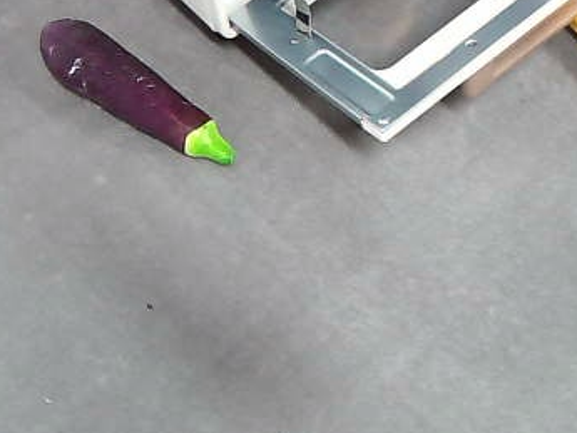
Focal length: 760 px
The photo places the purple eggplant seen at x=84, y=59 at a depth of 525mm.
The width across the purple eggplant seen at x=84, y=59 works out to 39mm.
At its longest, the purple eggplant seen at x=84, y=59 measures roughly 165mm.
